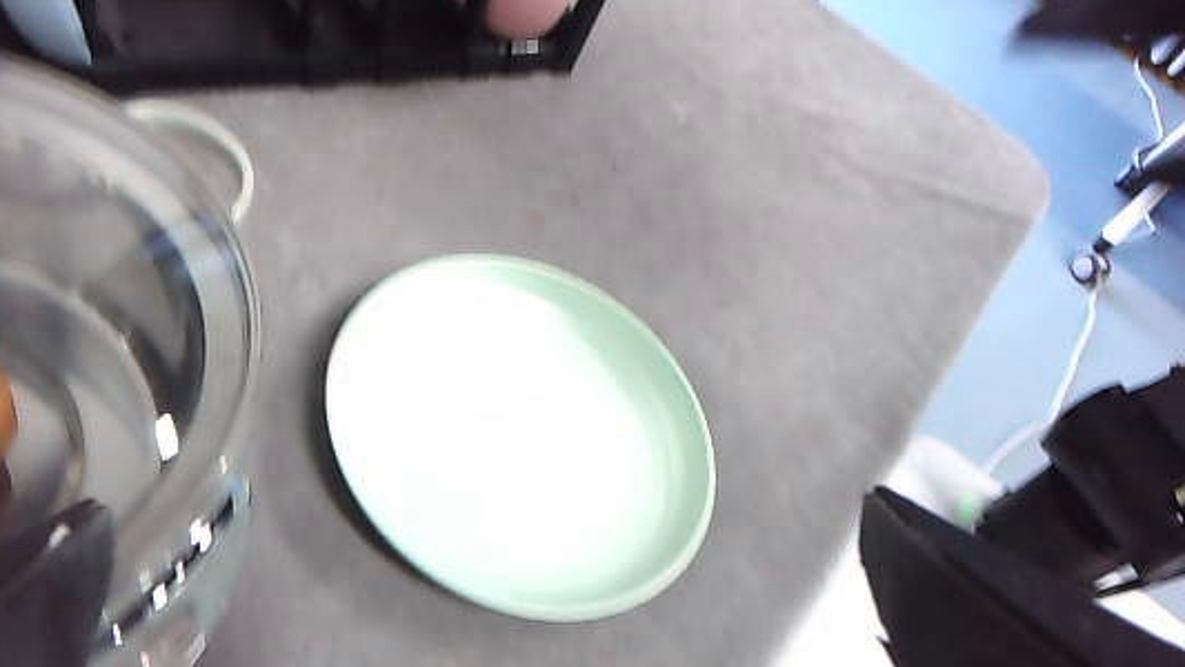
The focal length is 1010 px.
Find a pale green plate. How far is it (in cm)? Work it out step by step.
Pixel: (521, 434)
Endpoints: (372, 289), (666, 583)
Size in pixels = sqrt((666 - 372)^2 + (583 - 289)^2) = 416 px
True size: about 20.5 cm
Depth = focal length * true size / size in pixels = 1010 * 20.5 / 416 = 49.8 cm
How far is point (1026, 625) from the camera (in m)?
0.087
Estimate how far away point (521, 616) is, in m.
0.456
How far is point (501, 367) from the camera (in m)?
0.542
